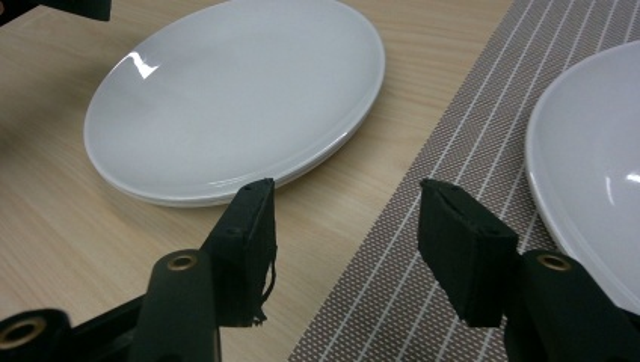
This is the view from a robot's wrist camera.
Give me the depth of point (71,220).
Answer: about 7.8 inches
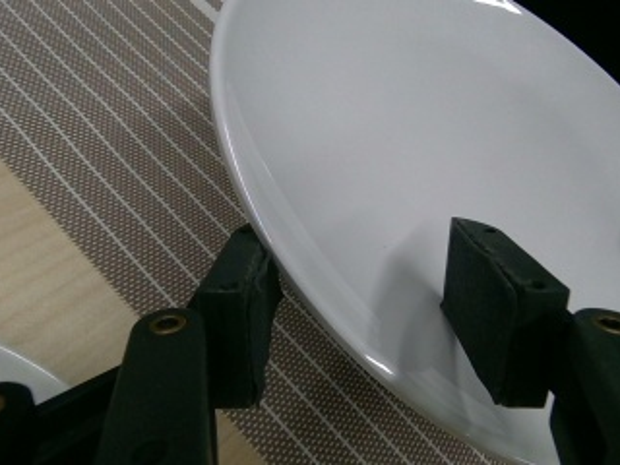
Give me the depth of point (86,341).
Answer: about 5.8 inches
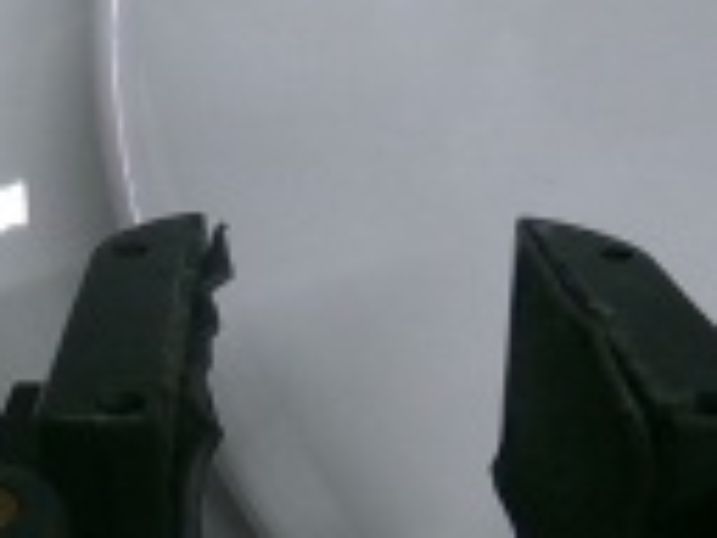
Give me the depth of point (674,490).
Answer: about 2.9 inches
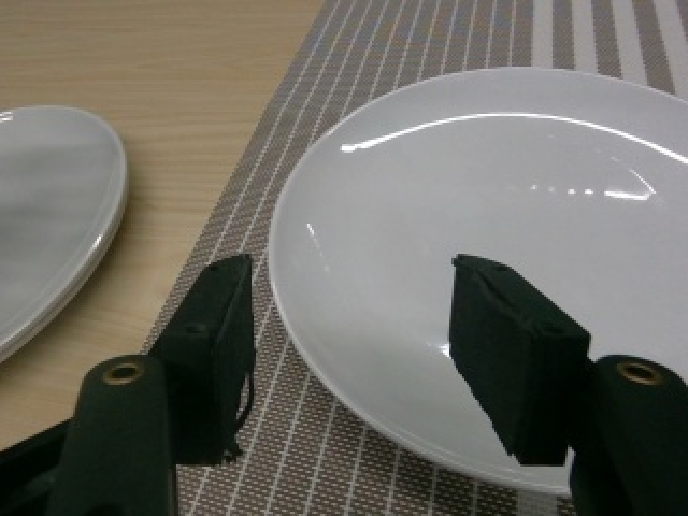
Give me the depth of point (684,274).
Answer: about 7.2 inches
